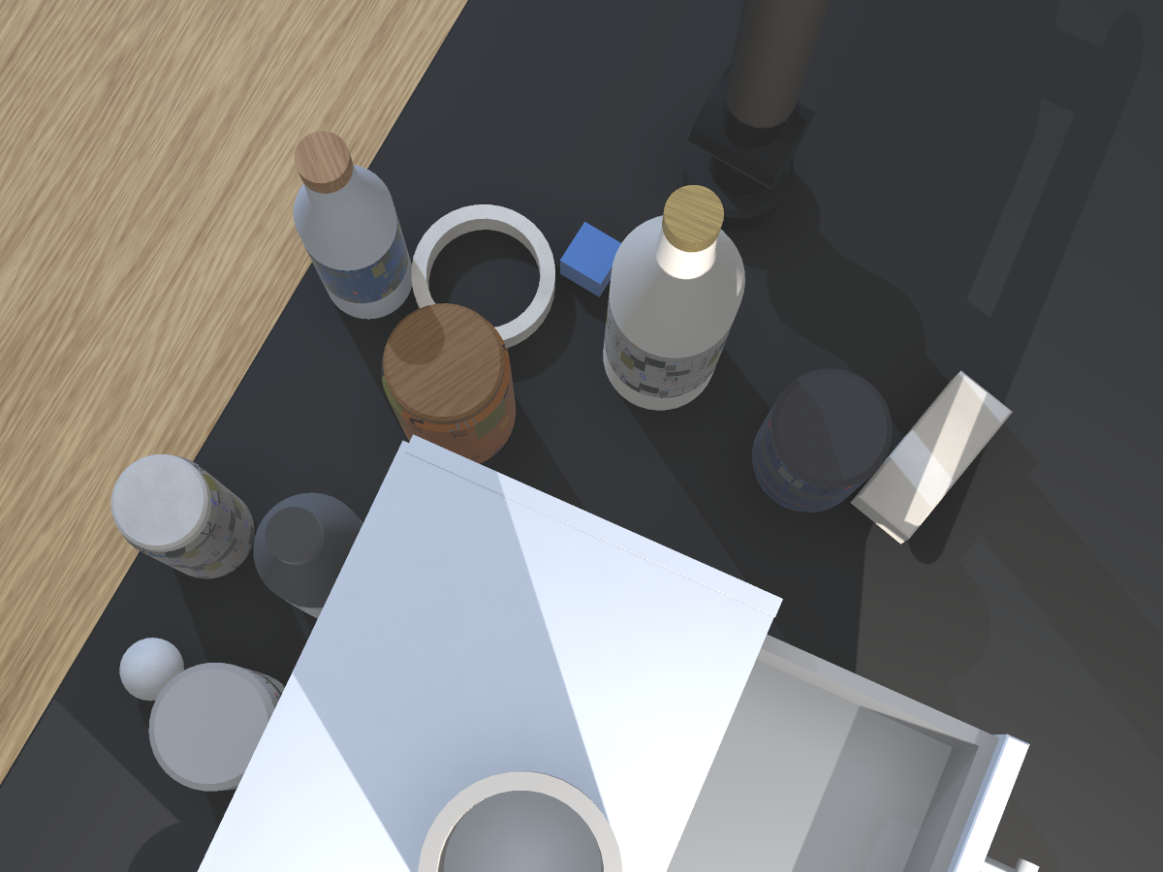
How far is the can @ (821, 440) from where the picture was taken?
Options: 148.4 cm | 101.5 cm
101.5 cm

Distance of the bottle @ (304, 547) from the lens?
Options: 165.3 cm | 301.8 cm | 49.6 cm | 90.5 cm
90.5 cm

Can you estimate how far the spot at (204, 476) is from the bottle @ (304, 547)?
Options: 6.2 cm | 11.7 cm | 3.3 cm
11.7 cm

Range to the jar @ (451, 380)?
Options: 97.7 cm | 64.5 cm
97.7 cm

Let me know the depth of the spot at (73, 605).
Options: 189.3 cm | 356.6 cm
189.3 cm

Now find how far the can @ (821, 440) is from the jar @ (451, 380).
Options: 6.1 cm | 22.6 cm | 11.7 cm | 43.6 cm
22.6 cm

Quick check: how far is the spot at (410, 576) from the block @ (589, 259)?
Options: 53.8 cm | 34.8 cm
34.8 cm

